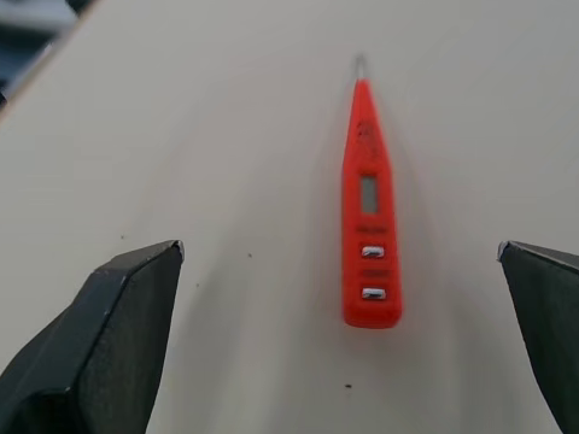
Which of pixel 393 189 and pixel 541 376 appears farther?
pixel 393 189

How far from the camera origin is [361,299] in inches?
5.18

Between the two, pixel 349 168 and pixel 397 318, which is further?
pixel 349 168

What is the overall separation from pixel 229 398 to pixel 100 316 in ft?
0.228

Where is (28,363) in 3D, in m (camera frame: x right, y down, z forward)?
(-0.034, 0.019, 0.061)

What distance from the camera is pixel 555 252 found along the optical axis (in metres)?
0.088

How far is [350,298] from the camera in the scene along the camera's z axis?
5.22 inches

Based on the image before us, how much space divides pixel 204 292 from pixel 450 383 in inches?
2.94

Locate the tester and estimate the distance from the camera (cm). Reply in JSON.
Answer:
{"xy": [369, 222], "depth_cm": 14.6}

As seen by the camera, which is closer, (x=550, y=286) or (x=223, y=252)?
(x=550, y=286)

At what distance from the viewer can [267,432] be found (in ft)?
0.399

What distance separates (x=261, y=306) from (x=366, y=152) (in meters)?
0.066

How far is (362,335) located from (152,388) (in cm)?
7.0

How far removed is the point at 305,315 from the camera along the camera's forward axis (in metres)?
0.139

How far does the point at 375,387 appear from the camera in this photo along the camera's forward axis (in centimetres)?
12.7

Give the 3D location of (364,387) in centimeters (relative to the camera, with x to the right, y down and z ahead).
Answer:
(2.1, 4.7, 12.8)

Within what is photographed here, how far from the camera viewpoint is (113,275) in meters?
0.075

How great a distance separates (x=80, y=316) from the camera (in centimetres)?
6.7
